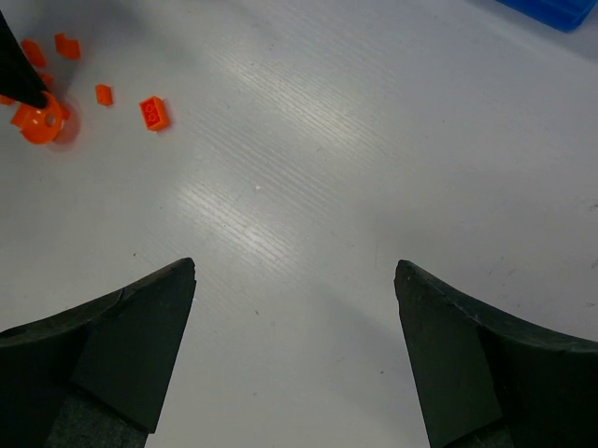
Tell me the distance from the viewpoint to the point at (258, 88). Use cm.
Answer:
Roughly 29.0cm.
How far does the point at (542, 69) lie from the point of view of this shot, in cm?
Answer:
It's about 23.9cm away.
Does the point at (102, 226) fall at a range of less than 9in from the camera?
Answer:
No
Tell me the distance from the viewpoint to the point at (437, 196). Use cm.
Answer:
The depth is 26.0cm.
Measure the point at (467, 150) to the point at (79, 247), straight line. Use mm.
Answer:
It comes to 344mm.
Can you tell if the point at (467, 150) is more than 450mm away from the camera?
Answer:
No
